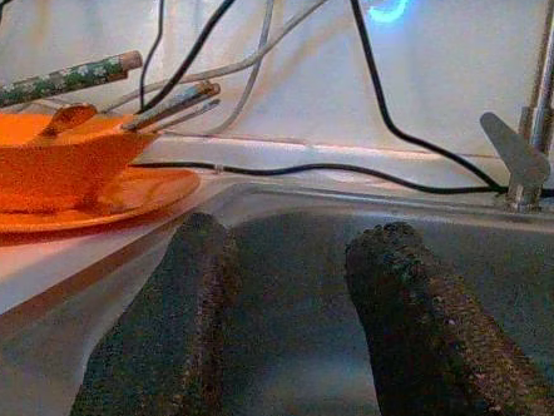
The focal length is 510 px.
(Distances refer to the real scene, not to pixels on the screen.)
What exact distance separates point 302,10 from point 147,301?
413 millimetres

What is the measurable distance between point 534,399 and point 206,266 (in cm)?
4.9

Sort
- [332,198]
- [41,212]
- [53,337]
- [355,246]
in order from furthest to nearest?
1. [332,198]
2. [41,212]
3. [53,337]
4. [355,246]

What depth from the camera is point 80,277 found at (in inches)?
10.02

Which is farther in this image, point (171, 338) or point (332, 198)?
point (332, 198)

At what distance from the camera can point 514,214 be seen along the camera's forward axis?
42.2 centimetres

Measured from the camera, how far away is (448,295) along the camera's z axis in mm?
75

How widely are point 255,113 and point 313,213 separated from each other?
0.149 m

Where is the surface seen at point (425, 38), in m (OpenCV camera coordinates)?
(0.136, -0.156, 0.467)

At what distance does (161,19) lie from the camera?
1.674 ft

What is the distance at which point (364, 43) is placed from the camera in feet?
1.367

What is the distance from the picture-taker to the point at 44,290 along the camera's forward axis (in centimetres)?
23.6

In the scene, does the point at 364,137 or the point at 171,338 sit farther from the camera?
the point at 364,137

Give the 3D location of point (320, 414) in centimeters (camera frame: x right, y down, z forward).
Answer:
(3.5, 17.0, 41.6)

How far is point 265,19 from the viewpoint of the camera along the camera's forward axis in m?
0.475

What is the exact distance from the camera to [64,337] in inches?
7.61

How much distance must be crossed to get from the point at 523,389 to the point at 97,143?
0.303 metres
